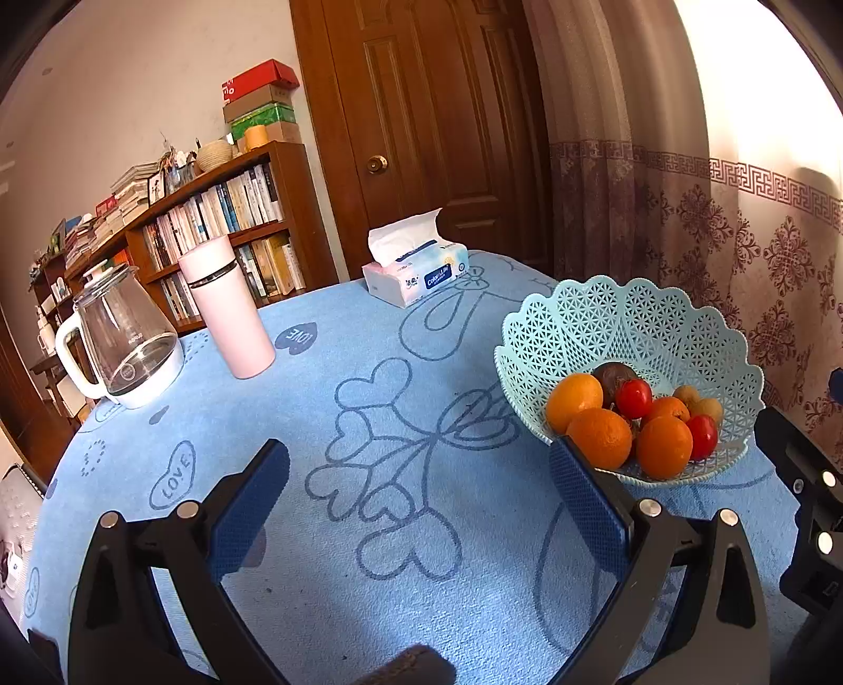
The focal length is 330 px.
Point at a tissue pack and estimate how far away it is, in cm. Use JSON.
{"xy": [408, 276], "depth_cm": 39.8}
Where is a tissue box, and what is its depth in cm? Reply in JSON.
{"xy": [437, 262], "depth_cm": 42.2}
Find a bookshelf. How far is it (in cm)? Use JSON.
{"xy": [288, 158], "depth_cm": 84.1}
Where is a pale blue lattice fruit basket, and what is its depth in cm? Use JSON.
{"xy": [639, 324], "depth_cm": 25.5}
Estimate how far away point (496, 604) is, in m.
0.125
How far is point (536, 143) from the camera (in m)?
0.916
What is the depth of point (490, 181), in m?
1.017
